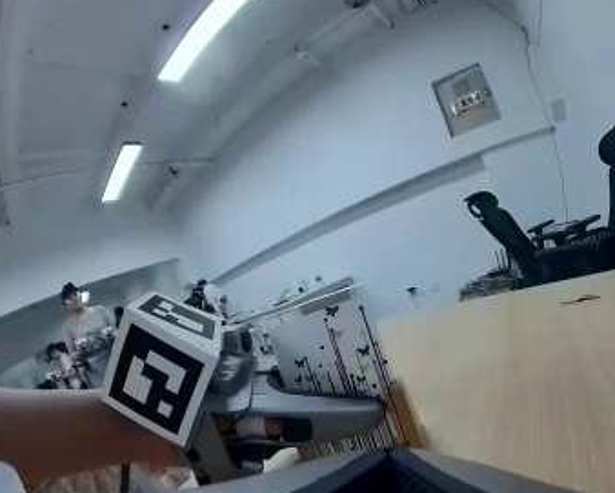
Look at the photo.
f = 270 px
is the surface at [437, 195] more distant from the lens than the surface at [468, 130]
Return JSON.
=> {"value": true}
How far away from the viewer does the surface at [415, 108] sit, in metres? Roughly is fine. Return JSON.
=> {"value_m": 2.3}
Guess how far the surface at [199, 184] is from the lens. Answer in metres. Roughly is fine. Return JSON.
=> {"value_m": 4.4}
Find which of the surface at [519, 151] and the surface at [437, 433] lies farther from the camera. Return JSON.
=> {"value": "surface at [519, 151]"}
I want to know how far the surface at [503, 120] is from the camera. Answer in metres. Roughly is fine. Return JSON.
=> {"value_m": 1.8}
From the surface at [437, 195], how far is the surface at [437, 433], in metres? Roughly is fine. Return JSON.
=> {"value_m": 2.5}
